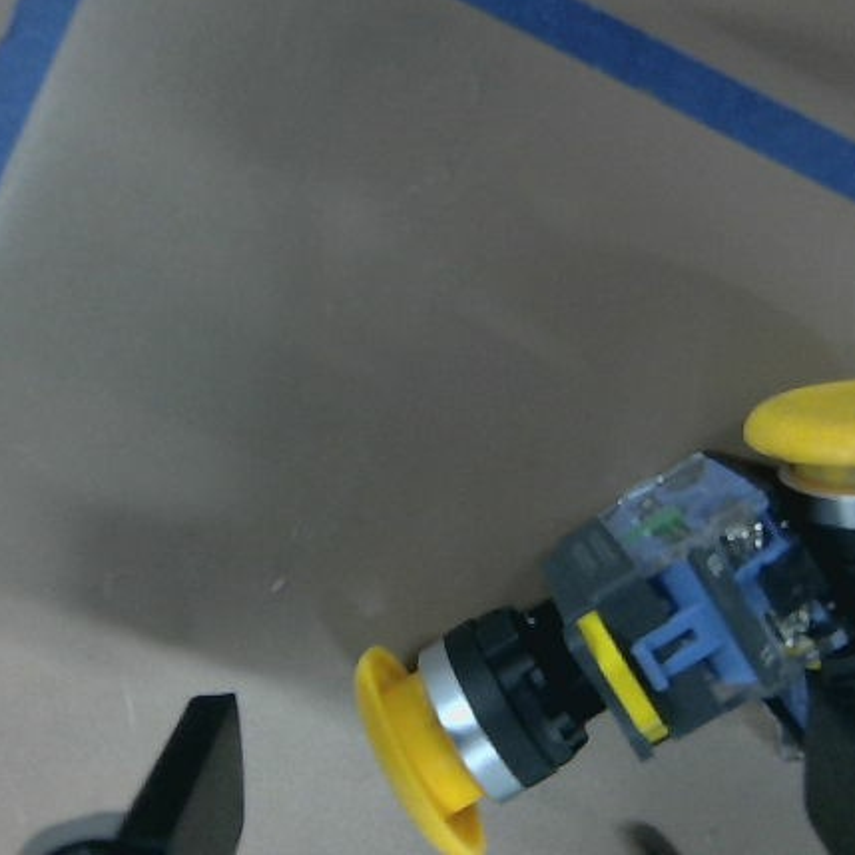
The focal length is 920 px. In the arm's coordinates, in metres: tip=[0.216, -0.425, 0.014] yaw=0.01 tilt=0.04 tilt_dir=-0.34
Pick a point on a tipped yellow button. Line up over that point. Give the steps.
Tipped yellow button: pixel (596, 664)
Spot straight below the gripper: (515, 710)
Offset right in the image ≈ 0.012 m
Offset up in the image ≈ 0.013 m
Image right, in the arm's axes = (cos(yaw), sin(yaw)) = (cos(0.01), sin(0.01)) = (1.000, 0.010)
Image up, in the arm's axes = (-sin(yaw), cos(yaw)) = (-0.010, 1.000)
Move = offset right × image right + offset up × image up = 0.012 × (1.000, 0.010) + 0.013 × (-0.010, 1.000) = (0.012, 0.013) m
Goal = tip + move = (0.216, -0.425) + (0.012, 0.013) = (0.228, -0.412) m
Length of the move = √(0.012² + 0.013²) = 0.018 m
Lined up before the move (within 0.02 m)? 0.018 < 0.02, so yes
